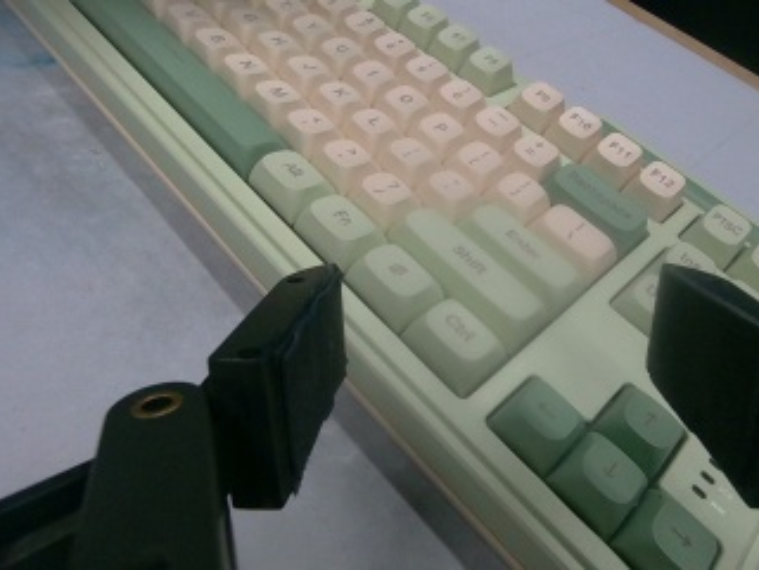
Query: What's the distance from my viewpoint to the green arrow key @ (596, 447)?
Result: Around 11.8 centimetres.
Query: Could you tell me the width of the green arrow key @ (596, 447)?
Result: Somewhere near 1.7 centimetres.
